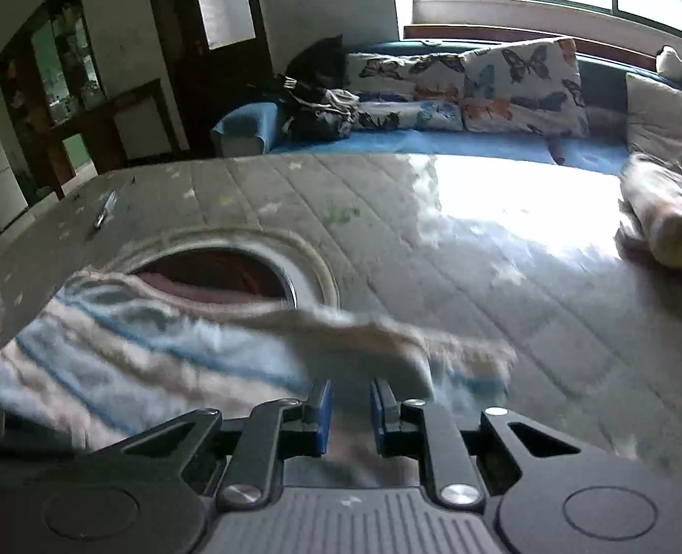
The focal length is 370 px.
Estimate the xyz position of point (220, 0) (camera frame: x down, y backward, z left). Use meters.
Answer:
(-2.009, -2.035, 0.879)

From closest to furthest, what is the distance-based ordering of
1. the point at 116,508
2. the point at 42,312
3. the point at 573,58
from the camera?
the point at 116,508
the point at 42,312
the point at 573,58

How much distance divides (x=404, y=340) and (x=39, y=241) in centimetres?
64.5

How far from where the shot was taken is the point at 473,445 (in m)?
0.082

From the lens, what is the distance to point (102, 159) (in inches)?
106.05

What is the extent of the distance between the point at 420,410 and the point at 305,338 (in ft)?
0.441

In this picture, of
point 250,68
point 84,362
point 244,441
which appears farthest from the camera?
point 250,68

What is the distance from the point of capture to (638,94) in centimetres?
116.6

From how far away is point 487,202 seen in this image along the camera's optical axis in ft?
1.132

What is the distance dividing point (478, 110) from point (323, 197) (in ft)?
4.627

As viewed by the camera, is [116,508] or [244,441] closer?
[116,508]

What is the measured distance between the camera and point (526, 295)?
242 mm

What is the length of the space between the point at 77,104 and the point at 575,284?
3.252 m

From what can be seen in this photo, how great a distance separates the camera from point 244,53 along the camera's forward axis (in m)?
2.120

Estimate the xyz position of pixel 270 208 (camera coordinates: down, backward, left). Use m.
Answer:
(-0.075, -0.396, 0.076)

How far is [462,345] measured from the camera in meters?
0.207

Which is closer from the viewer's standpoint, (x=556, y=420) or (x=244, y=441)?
(x=244, y=441)

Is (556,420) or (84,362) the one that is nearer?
(556,420)

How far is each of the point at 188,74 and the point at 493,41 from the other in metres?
2.114

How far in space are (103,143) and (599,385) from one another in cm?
354.0

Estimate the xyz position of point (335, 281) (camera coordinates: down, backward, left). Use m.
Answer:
(0.004, -0.283, 0.004)

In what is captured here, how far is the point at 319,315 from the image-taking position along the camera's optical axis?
8.88 inches

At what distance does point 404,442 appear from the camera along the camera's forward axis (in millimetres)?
93
